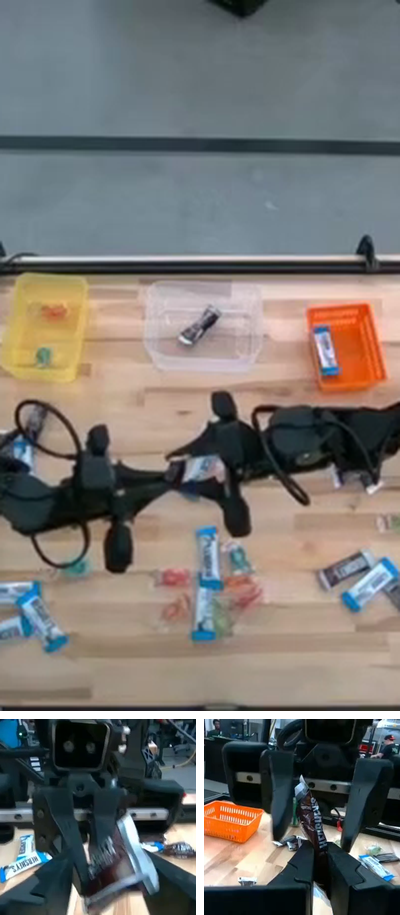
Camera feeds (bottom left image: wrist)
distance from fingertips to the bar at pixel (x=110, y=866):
1.5 cm.
